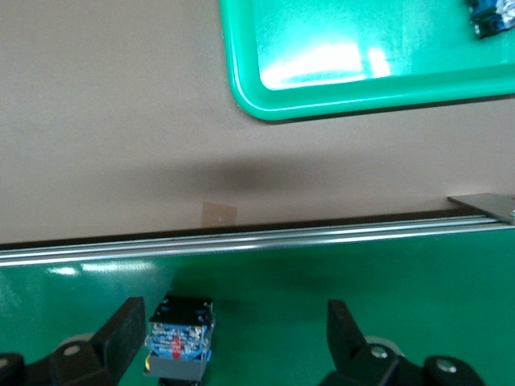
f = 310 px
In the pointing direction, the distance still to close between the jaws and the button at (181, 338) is 0.6cm.
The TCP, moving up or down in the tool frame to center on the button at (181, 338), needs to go 2.1cm down.
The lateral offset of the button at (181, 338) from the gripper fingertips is 3.3cm to the left.
